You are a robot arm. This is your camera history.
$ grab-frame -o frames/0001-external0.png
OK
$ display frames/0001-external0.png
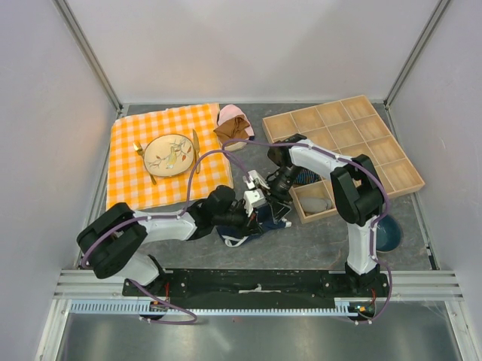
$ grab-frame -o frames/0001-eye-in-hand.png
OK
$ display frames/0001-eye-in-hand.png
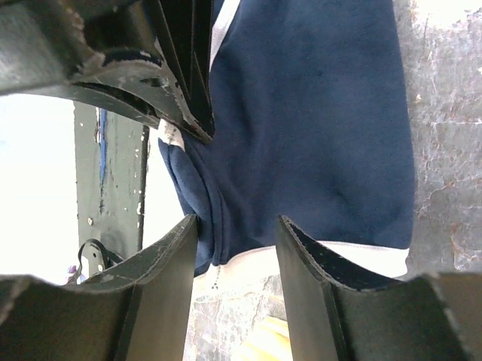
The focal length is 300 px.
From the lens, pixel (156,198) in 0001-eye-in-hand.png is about 28 centimetres away.
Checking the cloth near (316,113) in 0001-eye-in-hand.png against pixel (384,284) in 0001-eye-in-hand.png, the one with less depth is pixel (384,284) in 0001-eye-in-hand.png.
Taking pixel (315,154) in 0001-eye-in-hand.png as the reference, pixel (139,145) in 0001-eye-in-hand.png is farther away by 11 centimetres.
